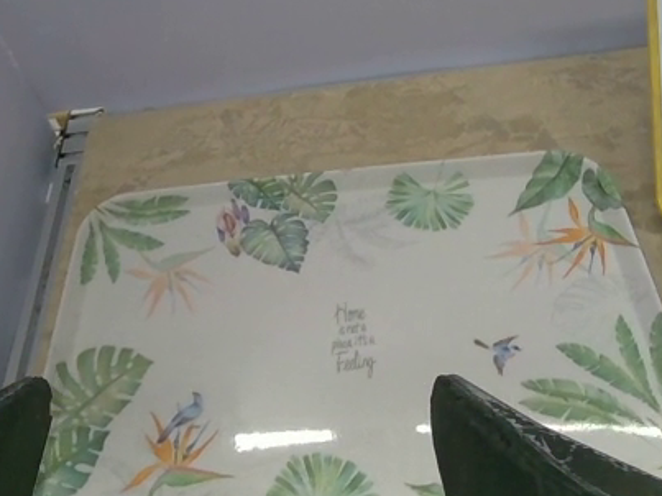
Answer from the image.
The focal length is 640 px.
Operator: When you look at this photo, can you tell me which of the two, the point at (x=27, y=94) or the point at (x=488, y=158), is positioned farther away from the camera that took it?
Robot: point at (x=27, y=94)
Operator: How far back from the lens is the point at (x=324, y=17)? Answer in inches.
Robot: 24.6
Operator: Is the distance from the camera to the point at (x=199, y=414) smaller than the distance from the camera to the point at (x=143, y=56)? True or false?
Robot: True
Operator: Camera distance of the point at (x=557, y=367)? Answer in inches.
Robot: 17.6
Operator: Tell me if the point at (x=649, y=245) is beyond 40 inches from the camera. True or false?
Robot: False
